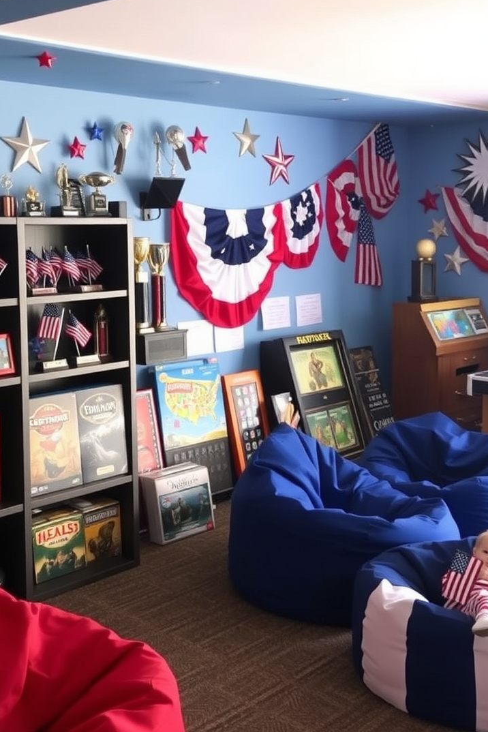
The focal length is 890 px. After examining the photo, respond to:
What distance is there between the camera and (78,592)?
13.3 ft

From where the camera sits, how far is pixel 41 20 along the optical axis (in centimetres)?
309

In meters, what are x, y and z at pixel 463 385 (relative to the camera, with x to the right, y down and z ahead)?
(1.54, 0.13, 6.31)

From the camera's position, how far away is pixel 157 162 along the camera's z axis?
15.9ft

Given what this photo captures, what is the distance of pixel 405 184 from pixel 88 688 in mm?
5079

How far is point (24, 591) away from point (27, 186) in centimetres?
189

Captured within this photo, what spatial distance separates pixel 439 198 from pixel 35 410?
12.7 ft

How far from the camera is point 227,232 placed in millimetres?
5316

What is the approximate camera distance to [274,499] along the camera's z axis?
3789mm

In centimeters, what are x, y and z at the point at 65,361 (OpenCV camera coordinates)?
(-83, -2, 410)

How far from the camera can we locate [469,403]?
6.25 meters

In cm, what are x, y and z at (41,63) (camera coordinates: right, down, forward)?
(-85, -126, 362)

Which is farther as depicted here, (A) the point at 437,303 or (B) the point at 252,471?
(A) the point at 437,303

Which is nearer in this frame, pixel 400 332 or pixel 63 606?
pixel 63 606

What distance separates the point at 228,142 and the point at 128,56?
1698 mm

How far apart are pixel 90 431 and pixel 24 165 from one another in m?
1.32

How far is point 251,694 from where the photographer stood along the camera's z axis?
3.23m

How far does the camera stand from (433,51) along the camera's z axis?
3.99 meters

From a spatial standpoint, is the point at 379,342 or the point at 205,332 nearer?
the point at 205,332

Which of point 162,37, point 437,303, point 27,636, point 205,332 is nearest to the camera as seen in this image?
point 27,636

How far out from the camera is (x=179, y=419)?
5.06 m

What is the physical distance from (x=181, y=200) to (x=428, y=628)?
2.92 meters

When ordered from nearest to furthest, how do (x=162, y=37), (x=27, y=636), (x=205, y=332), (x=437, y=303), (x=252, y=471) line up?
(x=27, y=636) < (x=162, y=37) < (x=252, y=471) < (x=205, y=332) < (x=437, y=303)
